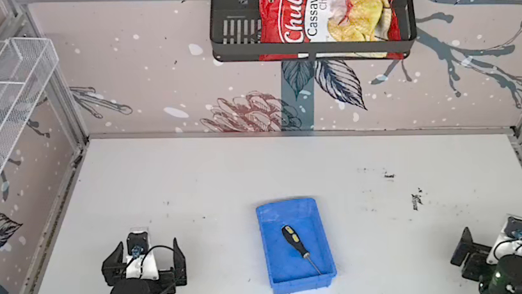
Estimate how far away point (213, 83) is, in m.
1.16
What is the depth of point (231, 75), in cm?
114.4
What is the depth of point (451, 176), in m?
1.15
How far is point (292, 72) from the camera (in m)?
1.15
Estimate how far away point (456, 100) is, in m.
1.21
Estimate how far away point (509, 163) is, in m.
1.20
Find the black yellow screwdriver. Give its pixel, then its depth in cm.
(288, 231), 101.0 cm
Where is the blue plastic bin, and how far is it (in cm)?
(290, 272), 98.3 cm
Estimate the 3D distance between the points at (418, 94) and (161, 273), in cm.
78.7
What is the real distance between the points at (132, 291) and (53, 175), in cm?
63.1
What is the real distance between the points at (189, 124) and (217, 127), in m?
0.08
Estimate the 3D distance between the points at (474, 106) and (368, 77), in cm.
30.7
